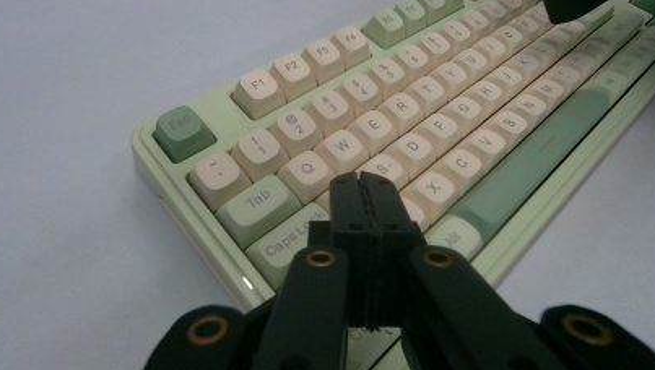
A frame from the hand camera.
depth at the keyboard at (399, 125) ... 159 mm
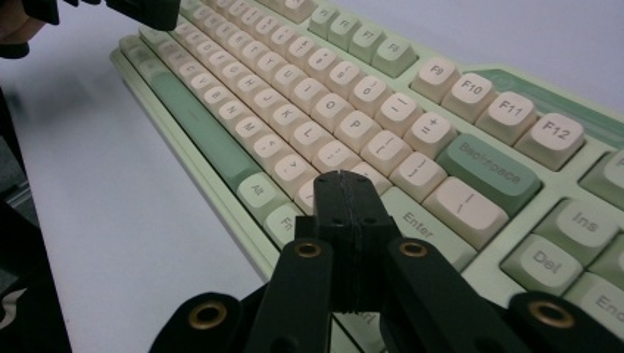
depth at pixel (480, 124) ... 141 mm
